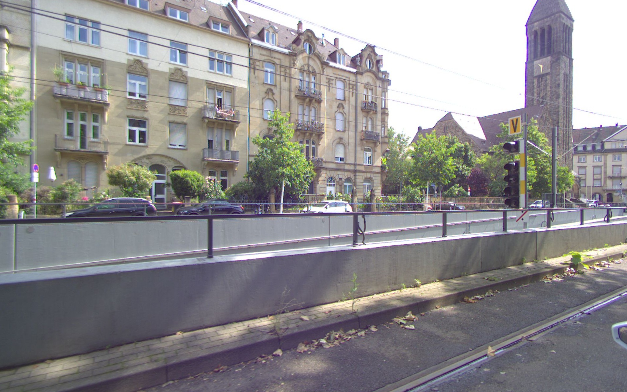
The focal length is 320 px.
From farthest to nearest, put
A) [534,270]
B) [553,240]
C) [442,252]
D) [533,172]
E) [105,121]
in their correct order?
[533,172] > [105,121] > [553,240] > [534,270] > [442,252]

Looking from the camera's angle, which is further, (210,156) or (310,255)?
(210,156)

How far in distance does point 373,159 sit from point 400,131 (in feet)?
75.5

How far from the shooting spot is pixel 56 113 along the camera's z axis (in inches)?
931

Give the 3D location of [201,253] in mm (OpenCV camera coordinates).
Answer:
(-3906, 1796, 10972)

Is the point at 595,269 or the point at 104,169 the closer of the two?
the point at 595,269

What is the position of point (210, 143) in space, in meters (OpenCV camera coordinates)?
(-9.77, -4.89, 29.89)

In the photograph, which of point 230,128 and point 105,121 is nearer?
point 105,121

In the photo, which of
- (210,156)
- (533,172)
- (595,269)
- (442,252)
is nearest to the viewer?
(442,252)

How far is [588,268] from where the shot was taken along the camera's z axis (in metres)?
6.84

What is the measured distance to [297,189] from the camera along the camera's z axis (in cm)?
3297

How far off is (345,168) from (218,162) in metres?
15.1

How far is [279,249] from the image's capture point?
1252cm

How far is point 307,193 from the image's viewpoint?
3321 cm

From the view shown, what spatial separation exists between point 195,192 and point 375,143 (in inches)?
911

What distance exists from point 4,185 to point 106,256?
1756 centimetres

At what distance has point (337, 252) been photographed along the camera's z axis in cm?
1406

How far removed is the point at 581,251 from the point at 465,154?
167 feet

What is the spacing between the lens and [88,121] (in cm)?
2485

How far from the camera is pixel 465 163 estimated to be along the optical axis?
56.7 meters

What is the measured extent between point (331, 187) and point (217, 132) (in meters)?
14.1

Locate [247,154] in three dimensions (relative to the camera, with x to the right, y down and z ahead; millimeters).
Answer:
(-6773, -4152, 31693)

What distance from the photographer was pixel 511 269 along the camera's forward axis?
6.04m
